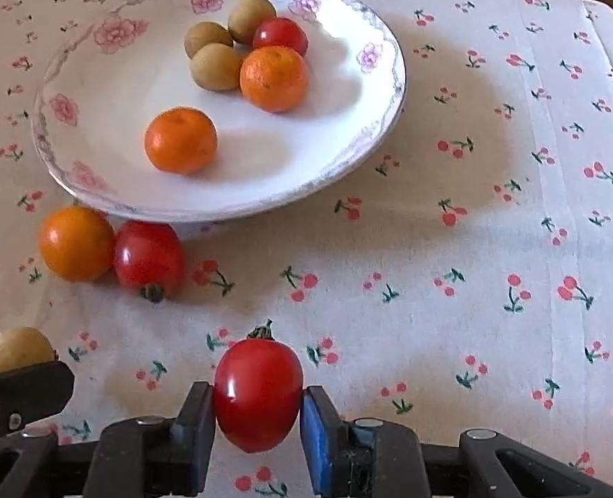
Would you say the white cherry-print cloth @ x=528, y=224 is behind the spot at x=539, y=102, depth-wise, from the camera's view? no
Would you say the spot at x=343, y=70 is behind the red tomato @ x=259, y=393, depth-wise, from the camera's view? yes
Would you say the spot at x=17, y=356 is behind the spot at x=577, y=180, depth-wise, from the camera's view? no
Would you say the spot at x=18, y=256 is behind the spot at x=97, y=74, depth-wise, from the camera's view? no
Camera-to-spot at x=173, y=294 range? 21.3 cm
